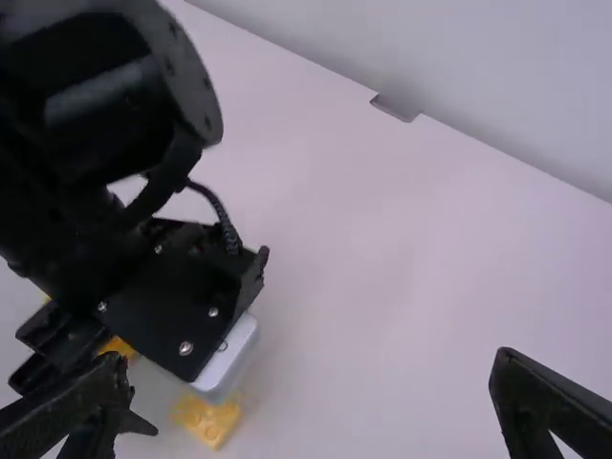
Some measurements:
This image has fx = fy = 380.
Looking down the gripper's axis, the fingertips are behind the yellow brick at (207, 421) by 0.12m.
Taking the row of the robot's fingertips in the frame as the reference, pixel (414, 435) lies below it.
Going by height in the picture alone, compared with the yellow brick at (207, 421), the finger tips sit higher.
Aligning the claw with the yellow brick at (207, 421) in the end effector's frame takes 0.07m left and 0.17m down.
